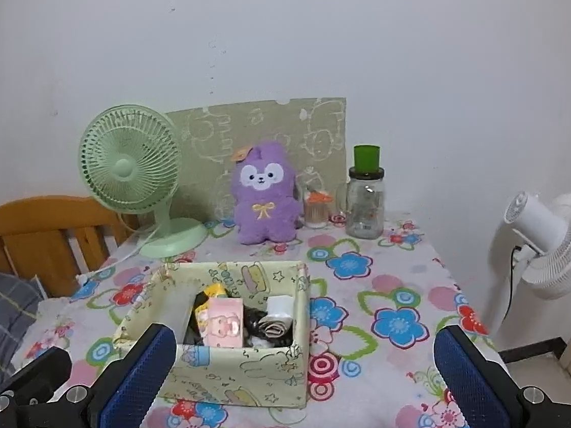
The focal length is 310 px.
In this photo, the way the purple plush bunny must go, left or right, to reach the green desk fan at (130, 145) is left.
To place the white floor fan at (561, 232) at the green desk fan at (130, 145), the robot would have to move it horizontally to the left in the image.
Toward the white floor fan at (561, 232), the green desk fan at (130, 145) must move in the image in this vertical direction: down.
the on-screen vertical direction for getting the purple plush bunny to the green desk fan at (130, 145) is up
